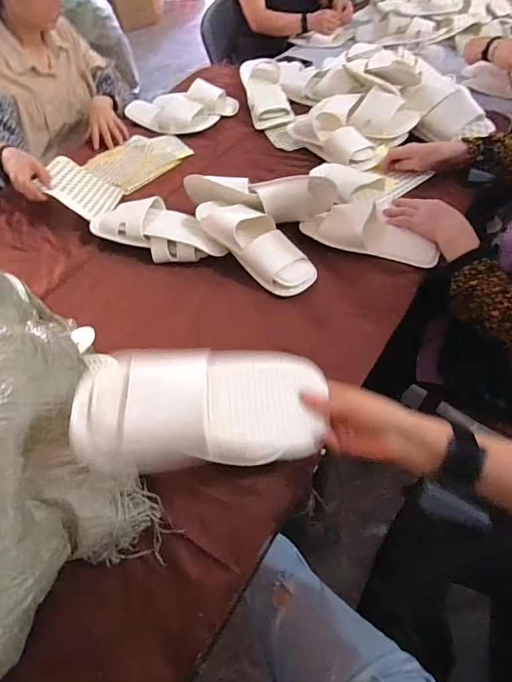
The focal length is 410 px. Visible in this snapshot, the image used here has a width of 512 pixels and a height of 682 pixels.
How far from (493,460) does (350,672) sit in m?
0.368

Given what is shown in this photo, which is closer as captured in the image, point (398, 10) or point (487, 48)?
point (487, 48)

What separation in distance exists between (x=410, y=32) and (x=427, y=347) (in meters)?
1.419

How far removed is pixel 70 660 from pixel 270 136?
1.104 metres

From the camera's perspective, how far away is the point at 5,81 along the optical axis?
1.064 meters

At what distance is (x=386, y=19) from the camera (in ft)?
5.438

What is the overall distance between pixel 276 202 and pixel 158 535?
58.7 centimetres

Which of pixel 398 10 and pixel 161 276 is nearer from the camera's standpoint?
pixel 161 276

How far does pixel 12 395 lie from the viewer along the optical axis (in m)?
0.457

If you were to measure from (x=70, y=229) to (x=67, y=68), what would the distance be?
654mm

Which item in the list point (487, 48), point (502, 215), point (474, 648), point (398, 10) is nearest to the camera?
point (474, 648)

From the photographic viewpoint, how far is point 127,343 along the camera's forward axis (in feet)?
2.254

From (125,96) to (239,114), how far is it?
0.400 meters

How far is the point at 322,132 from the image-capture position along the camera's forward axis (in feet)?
3.179

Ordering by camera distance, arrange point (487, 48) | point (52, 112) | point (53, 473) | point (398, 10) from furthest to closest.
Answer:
1. point (398, 10)
2. point (487, 48)
3. point (52, 112)
4. point (53, 473)

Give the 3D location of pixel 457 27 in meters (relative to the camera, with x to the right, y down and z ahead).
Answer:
(0.750, -1.168, 1.528)

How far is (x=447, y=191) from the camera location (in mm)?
903

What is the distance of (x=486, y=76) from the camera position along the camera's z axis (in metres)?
1.313

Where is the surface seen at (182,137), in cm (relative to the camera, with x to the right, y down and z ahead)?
(-19.9, -55.1, 111.1)

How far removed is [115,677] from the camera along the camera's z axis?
43.2cm

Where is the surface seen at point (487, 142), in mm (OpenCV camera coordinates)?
(489, -420, 866)

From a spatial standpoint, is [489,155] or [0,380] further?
[489,155]

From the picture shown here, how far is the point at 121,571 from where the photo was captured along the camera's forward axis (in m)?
0.477
